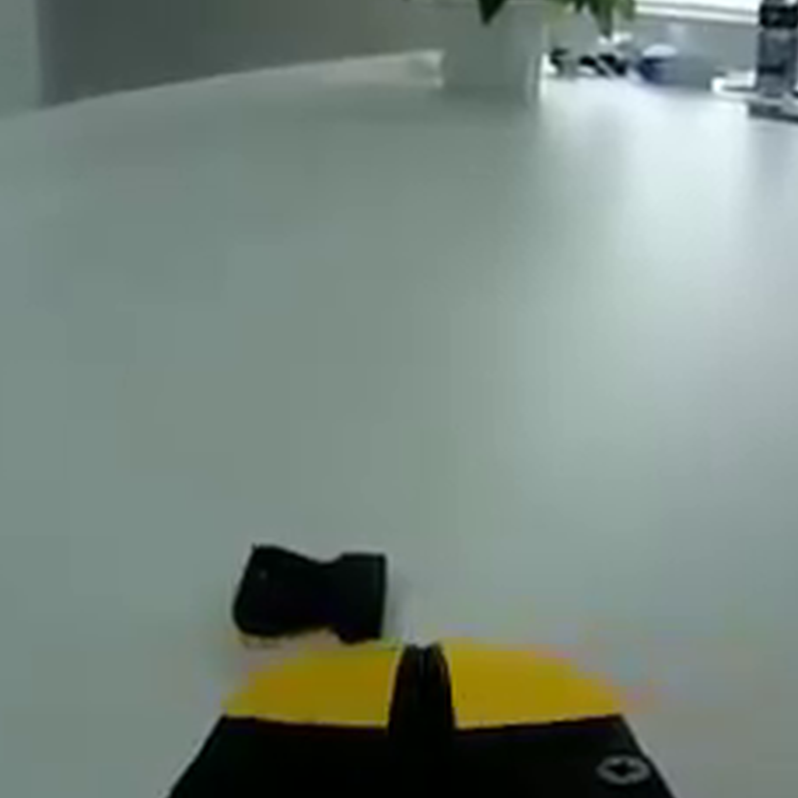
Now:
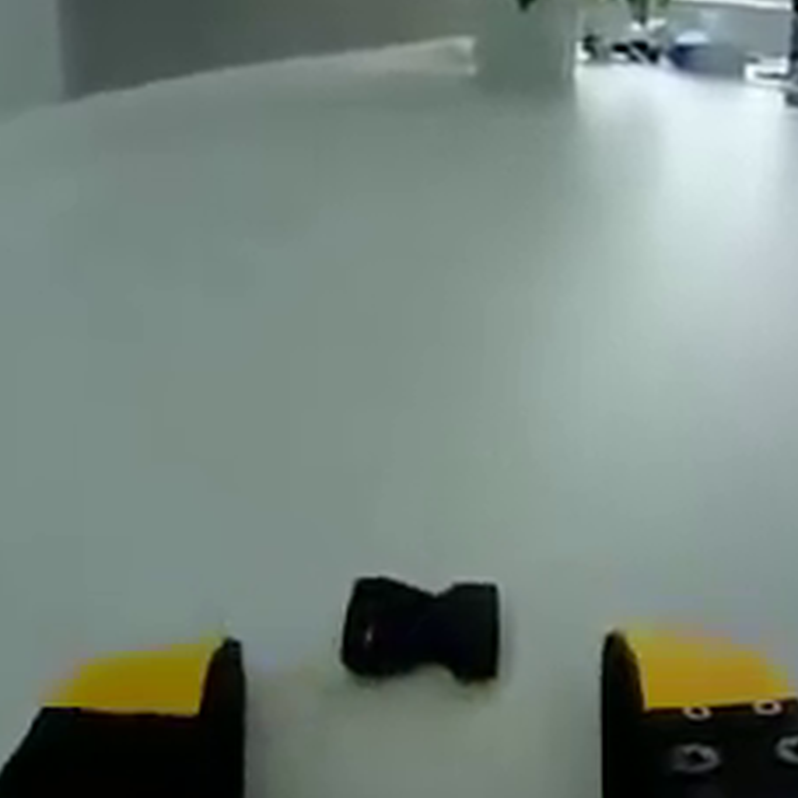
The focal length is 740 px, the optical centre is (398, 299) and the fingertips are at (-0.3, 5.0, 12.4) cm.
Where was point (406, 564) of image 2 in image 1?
[312, 538]
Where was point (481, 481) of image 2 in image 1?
[441, 484]
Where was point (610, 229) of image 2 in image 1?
[575, 241]
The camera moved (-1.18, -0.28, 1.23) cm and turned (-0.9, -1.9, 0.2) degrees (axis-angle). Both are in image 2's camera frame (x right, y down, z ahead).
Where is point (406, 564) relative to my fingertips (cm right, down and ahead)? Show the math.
Match in image 1: (312, 538)
Lens distortion: too large to triangulate
Depth ≈ 14.8 cm
Right of the camera ≈ 0.2 cm
Down from the camera ≈ 5.5 cm
From the fingertips = (right, down, depth) - fingertips = (0.2, 5.5, 14.8) - (-0.3, 5.0, 12.4) = (0.5, 0.5, 2.4) cm
Would closing now pinch that exact spot? no
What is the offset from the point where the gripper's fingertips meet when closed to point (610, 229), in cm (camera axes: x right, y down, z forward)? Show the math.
Match in image 1: (575, 241)
Lens distortion: too large to triangulate
Depth ≈ 34.5 cm
Right of the camera ≈ 10.2 cm
Down from the camera ≈ -3.4 cm
From the fingertips = (right, down, depth) - fingertips = (10.2, -3.4, 34.5) - (-0.3, 5.0, 12.4) = (10.5, -8.4, 22.1) cm
Would closing now pinch that exact spot? no
